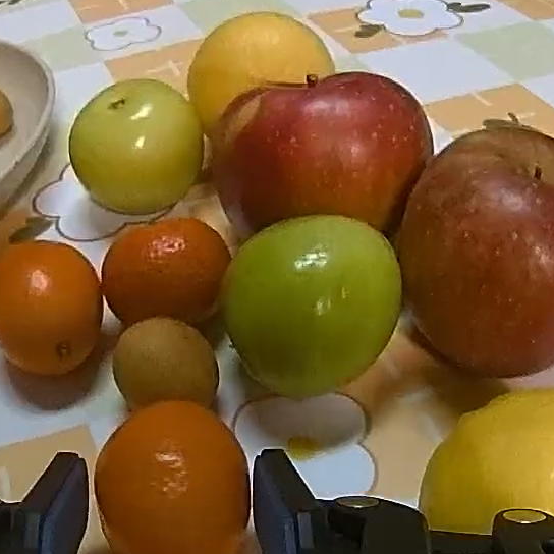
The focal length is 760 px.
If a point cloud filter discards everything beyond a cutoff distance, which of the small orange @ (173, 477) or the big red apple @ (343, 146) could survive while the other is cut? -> The small orange
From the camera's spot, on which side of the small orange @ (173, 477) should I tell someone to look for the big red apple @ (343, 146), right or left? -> Right
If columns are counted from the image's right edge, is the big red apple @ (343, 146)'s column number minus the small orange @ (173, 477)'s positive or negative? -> Negative
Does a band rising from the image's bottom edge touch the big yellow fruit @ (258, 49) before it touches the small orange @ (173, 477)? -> No
